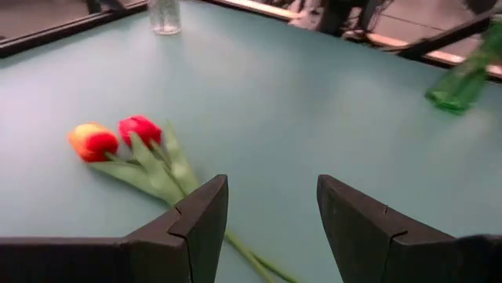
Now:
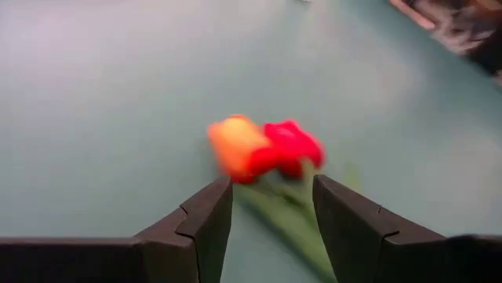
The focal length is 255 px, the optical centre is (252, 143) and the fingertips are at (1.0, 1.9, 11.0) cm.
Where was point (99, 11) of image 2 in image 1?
out of view
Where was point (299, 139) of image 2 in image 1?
[140, 125]
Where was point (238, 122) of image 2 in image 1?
[85, 124]
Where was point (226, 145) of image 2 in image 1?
[76, 141]
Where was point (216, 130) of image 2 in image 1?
[71, 135]
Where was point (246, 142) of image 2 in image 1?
[87, 133]
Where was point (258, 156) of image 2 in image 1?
[92, 140]
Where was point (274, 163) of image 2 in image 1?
[111, 141]
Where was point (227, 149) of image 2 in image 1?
[77, 144]
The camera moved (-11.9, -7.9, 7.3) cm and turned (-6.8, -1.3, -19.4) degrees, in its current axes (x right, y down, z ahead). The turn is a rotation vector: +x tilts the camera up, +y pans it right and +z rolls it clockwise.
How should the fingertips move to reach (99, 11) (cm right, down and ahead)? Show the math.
In image 1: out of view, so can't triangulate
Estimated depth: about 20.6 cm
Right of the camera: about -12.6 cm
Down from the camera: about -10.8 cm
From the fingertips = (right, down, depth) - fingertips = (-12.6, -10.8, 20.6) - (1.0, 1.9, 11.0) = (-13.6, -12.7, 9.6) cm
Between the fingers? no
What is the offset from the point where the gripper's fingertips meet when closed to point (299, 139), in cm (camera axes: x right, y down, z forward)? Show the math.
In image 1: (140, 125)
Lens distortion: small
With the camera's turn undone = (140, 125) rotated by (6.8, 1.3, 19.4) degrees = (162, 59)
Shift in x = 162 - 299 = -137 px
Pixels from centre = 162 - 252 = -90 px
Depth = (focal length * move right - pixels from centre * move ahead) / shift = (255 * (-11.9) - (-90) * 7.3) / (-137) = (-3034.5 - (-657)) / (-137) = -2377.5 / (-137) = 17.4 cm
Right of the camera = (x - centre x) * depth / focal length = (299 - 252) * 17.4 / 255 = 3.2 cm
Down from the camera = (y - centre y) * depth / focal length = (139 - 143) * 17.4 / 255 = -0.3 cm
From the fingertips = (right, down, depth) - fingertips = (3.2, -0.3, 17.4) - (1.0, 1.9, 11.0) = (2.2, -2.2, 6.4) cm
Between the fingers? no
